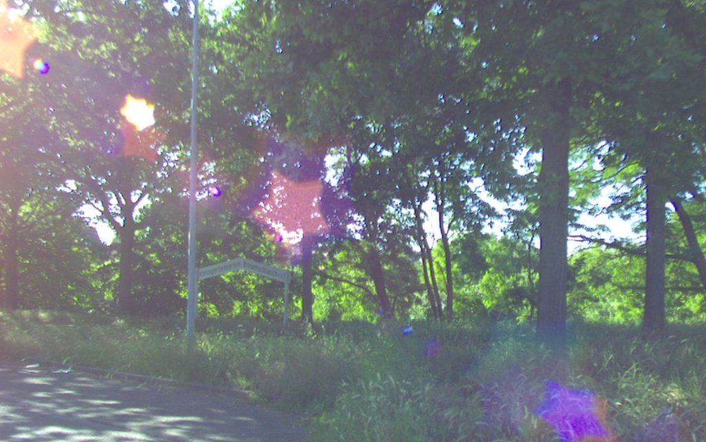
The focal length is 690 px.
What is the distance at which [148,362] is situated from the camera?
1129 centimetres

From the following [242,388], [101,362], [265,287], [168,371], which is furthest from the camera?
[265,287]

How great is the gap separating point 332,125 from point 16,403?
6.57 m

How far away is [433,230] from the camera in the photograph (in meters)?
25.1

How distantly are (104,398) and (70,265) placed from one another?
2739 cm

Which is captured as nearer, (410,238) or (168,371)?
(168,371)

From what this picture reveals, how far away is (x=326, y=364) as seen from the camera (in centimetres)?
895

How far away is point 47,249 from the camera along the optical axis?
3645cm

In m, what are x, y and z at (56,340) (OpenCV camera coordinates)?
(-6.36, 2.50, 14.54)

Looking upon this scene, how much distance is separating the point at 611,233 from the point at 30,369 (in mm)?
21572

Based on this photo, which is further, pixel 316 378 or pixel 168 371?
pixel 168 371

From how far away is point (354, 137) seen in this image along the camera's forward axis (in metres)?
14.4

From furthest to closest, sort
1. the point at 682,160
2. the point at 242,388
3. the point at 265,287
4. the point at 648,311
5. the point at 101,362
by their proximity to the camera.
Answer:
the point at 265,287 > the point at 648,311 > the point at 101,362 > the point at 242,388 > the point at 682,160

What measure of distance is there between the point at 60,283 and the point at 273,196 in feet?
69.6

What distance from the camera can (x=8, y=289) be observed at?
108 feet

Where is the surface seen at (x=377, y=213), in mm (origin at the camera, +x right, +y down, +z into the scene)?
(616, -170, 17049)

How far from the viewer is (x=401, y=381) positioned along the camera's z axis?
6.26 metres

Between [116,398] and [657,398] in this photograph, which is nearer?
[657,398]

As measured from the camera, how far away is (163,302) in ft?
98.5

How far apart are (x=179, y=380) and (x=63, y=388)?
6.44ft

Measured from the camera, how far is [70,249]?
115 ft

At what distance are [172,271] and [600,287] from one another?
57.7 feet

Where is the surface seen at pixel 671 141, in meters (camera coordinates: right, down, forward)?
(3.57, -0.86, 7.89)
